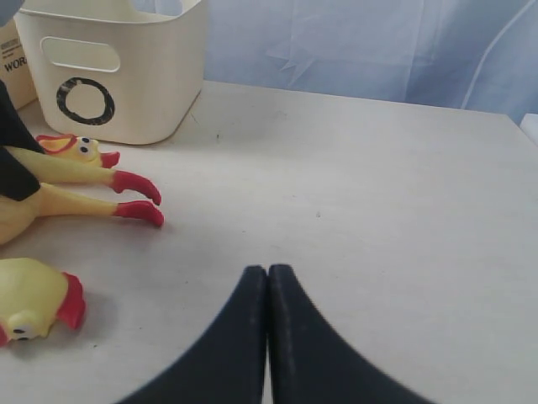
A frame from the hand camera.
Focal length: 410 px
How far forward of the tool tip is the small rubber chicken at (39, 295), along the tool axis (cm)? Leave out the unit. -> 13.2
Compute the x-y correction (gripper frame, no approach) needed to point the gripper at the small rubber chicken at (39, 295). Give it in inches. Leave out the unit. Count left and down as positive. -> (5.8, 3.6)
